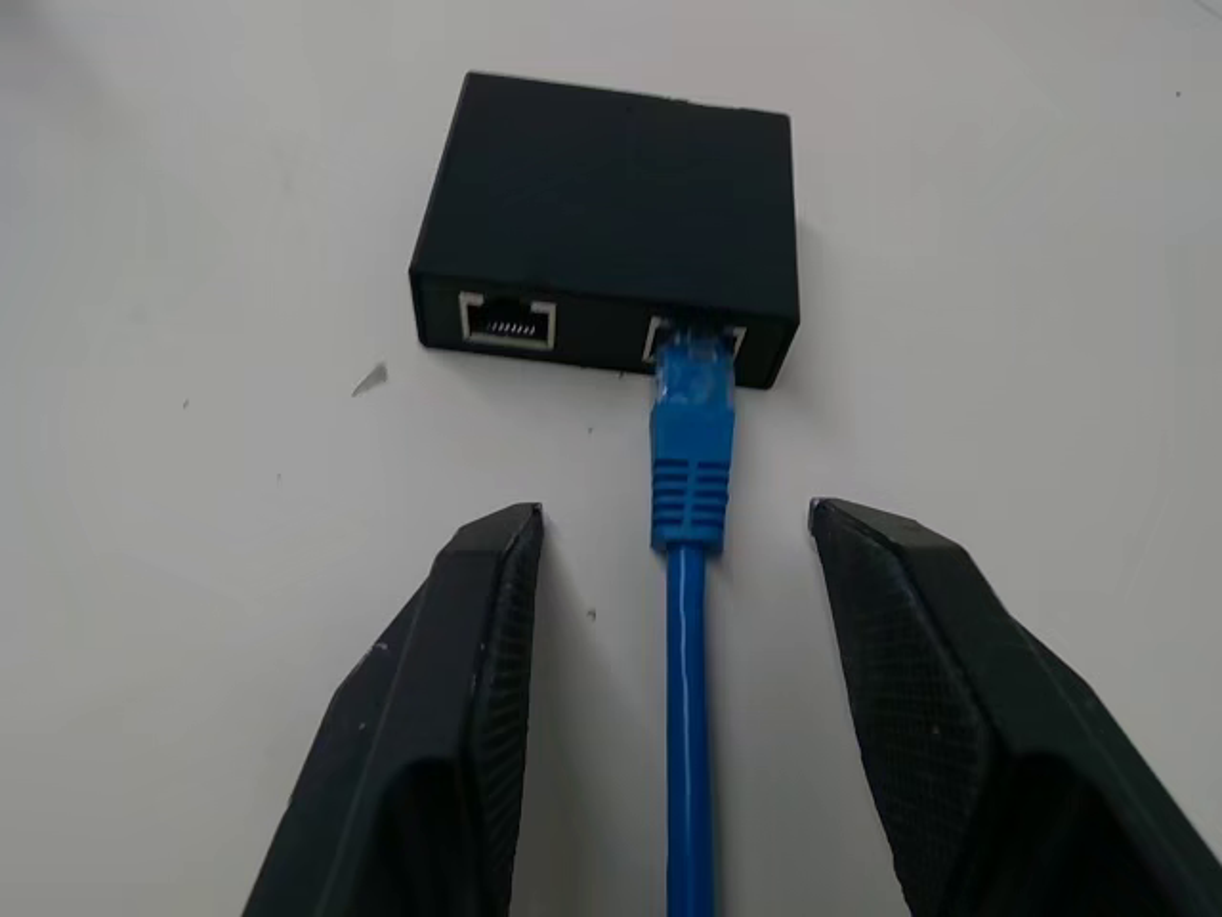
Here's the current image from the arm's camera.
the small black box at (600,220) width across - 5.6 cm
depth reading for the small black box at (600,220) - 11.4 cm
